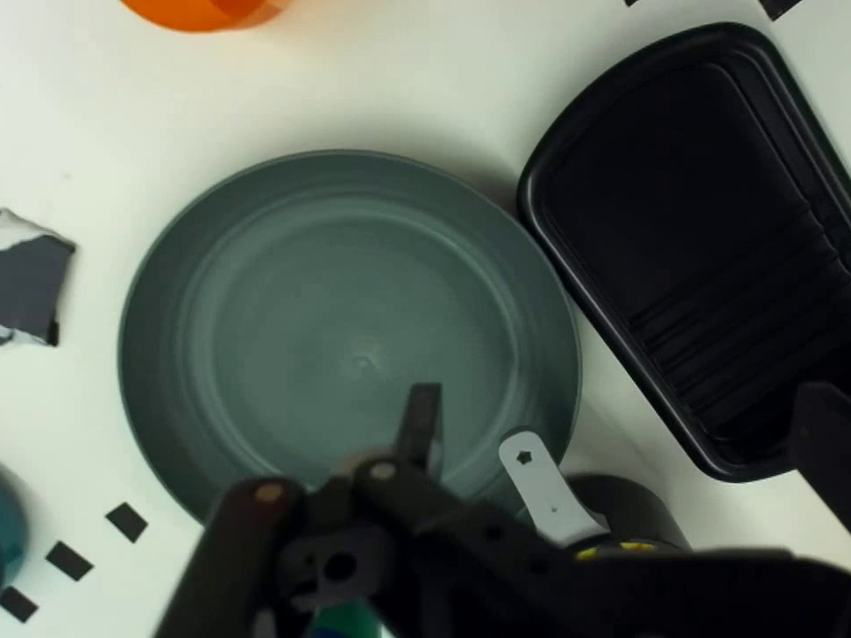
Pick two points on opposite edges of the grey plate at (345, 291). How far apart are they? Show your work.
Actual span ≈ 24.4 cm
Edge pixels: (119, 339), (576, 327)
Span in pixels = √((576 - 119)² + (339 - 327)²) = 457 px
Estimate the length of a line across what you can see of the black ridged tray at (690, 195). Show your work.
Actual span ≈ 15.3 cm
Edge pixels: (597, 331), (850, 179)
Span in pixels = √((850 - 597)² + (331 - 179)²) = 295 px
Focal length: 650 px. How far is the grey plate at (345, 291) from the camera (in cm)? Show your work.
Distance from the camera = focal length × actual span / span in pixels = 650 × 24.4 / 457 = 34.7 cm
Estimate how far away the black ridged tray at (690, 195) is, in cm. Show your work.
Distance from the camera = focal length × actual span / span in pixels = 650 × 15.3 / 295 = 33.7 cm
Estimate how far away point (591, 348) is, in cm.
39.2
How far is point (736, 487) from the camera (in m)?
0.425
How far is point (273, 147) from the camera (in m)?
0.355
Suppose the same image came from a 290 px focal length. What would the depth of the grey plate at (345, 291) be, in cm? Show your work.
Distance from the camera = focal length × actual span / span in pixels = 290 × 24.4 / 457 = 15.5 cm
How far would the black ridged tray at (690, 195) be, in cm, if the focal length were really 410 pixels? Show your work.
Distance from the camera = focal length × actual span / span in pixels = 410 × 15.3 / 295 = 21.3 cm
